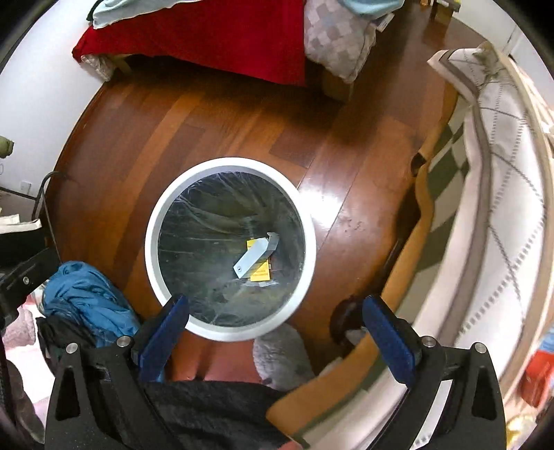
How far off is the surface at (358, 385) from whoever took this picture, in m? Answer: I'd estimate 0.141 m.
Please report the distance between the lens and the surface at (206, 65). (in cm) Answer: 53.2 cm from the camera.
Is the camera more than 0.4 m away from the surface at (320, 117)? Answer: yes
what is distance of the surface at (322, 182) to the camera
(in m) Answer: Somewhere near 0.531 m.
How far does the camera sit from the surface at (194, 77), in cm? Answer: 66.7 cm, roughly.
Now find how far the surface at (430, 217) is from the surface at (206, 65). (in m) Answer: I'd say 0.774 m.
